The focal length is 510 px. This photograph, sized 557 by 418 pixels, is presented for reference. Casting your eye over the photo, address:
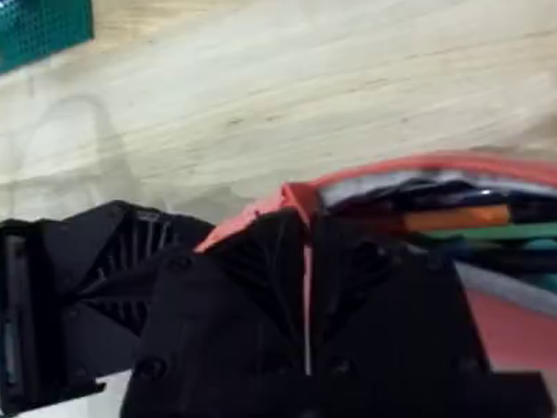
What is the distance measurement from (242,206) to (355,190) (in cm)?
14.7

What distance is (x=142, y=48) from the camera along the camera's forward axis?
399 mm

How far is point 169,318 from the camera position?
5.12 inches

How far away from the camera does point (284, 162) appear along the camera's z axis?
333mm

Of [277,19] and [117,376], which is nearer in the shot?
[277,19]

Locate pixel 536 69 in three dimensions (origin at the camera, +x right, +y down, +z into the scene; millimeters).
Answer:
(132, -71, 254)

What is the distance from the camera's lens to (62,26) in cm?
44.2

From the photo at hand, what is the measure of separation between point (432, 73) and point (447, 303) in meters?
0.19

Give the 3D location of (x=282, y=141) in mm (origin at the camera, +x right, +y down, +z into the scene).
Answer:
(2, -44, 334)

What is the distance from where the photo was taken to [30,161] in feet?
1.55

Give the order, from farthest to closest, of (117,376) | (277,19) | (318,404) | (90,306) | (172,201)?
(117,376) > (172,201) > (277,19) > (90,306) > (318,404)

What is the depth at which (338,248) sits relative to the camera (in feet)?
0.51

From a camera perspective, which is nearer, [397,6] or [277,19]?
[397,6]

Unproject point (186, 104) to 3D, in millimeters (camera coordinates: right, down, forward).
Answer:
(-67, -76, 376)

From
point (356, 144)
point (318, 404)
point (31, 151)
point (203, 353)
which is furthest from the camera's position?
point (31, 151)

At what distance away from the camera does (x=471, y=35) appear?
0.27 m

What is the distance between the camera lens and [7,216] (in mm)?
488

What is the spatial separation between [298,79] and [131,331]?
17.9 cm

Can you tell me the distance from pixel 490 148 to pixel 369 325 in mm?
179

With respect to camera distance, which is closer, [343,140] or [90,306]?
[90,306]

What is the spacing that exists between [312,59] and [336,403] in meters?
0.26

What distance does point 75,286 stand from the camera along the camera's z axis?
0.28 meters

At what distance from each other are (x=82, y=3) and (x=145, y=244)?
0.844 ft
